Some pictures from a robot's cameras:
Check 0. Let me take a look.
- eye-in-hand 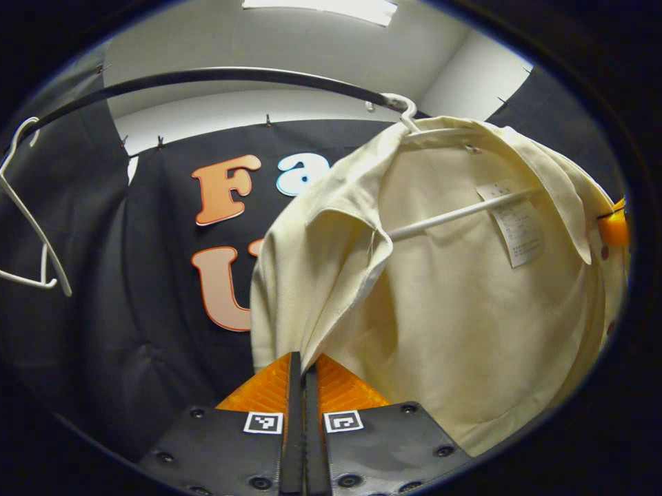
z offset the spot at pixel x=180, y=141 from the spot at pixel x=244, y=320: 16.3 cm
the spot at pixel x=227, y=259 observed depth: 64.2 cm
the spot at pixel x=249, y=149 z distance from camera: 79.8 cm
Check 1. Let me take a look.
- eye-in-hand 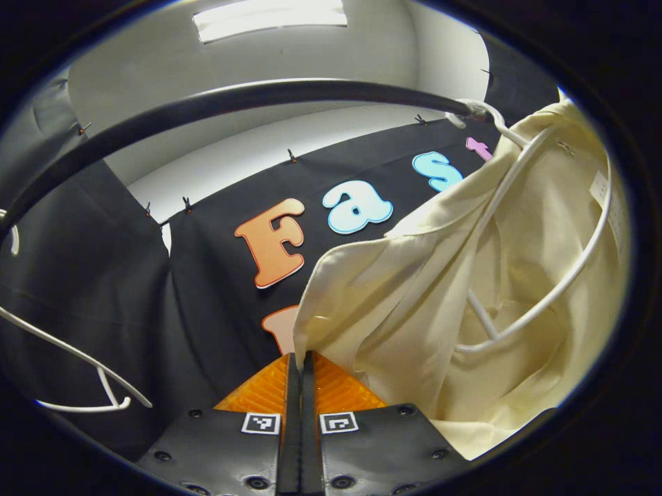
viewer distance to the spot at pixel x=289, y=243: 72.0 cm
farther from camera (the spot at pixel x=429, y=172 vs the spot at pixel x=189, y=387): The spot at pixel x=429, y=172
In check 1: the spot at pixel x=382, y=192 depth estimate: 74.5 cm
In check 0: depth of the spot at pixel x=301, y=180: 76.2 cm
